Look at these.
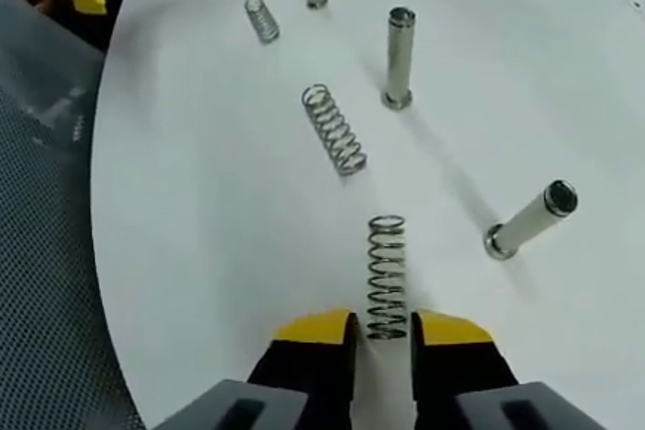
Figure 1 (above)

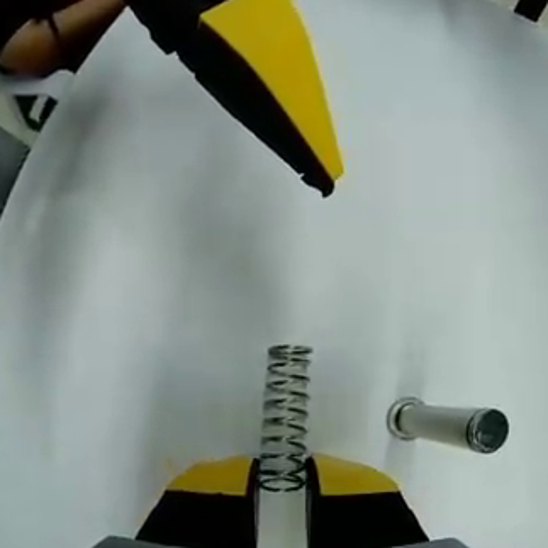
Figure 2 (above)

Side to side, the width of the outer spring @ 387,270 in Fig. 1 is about 0.6 in.
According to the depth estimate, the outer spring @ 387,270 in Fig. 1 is 5.1 in from the camera.
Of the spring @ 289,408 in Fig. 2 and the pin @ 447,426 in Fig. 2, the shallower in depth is the pin.
